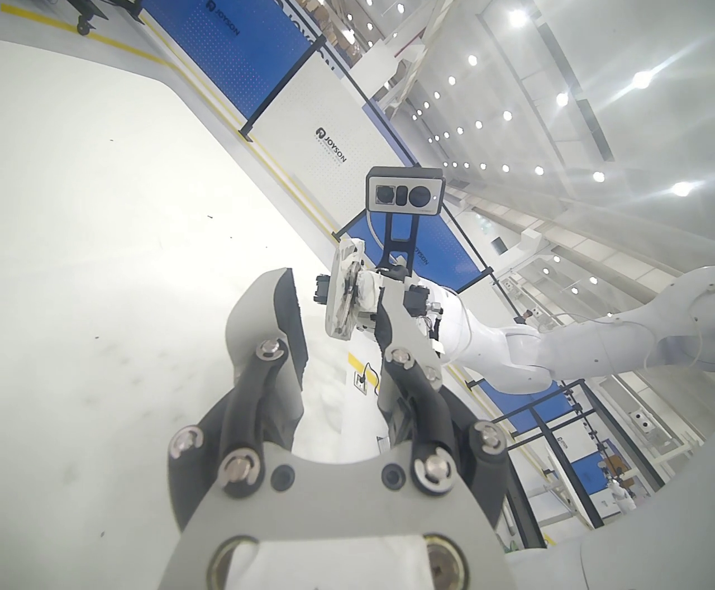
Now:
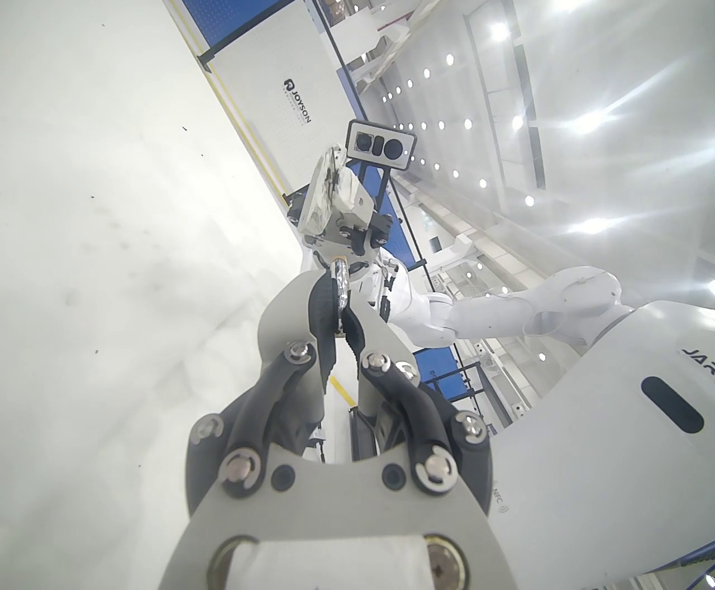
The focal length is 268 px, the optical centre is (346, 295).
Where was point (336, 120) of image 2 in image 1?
[369, 152]
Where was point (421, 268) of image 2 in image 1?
[488, 277]
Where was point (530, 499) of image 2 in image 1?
out of view
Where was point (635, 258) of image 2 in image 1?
out of view
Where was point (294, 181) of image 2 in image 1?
[340, 218]
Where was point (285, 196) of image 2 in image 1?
[334, 234]
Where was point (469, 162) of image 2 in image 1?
[518, 153]
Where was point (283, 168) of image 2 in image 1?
[328, 208]
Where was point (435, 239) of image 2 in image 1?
[498, 240]
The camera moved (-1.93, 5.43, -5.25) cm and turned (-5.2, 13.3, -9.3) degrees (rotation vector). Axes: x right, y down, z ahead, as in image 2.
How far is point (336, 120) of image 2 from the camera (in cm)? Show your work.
In image 1: (369, 152)
Lens distortion: small
Corrected for the turn = (369, 152) rotated by (5.2, -13.3, 9.3) degrees = (332, 120)
Parallax in x = 332 − 336 = -4 px, too small to triangulate
Estimated depth ≈ 267.0 cm
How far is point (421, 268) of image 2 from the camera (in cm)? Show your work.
In image 1: (488, 277)
Lens distortion: small
Corrected for the turn = (488, 277) rotated by (5.2, -13.3, 9.3) degrees = (419, 272)
Parallax in y = 272 − 268 = 4 px, too small to triangulate
Estimated depth ≈ 375.2 cm
